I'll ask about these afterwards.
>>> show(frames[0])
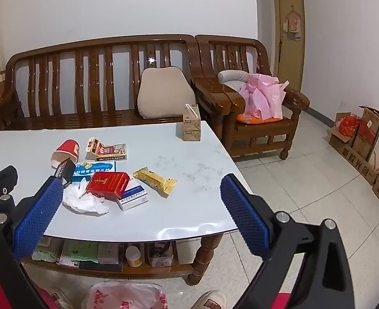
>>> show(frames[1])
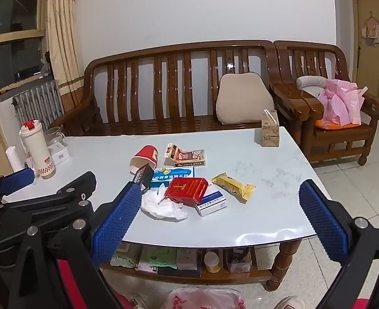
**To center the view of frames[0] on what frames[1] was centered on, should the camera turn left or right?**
left

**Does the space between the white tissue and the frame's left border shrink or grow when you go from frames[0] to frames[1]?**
grow

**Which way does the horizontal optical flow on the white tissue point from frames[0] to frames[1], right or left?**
right

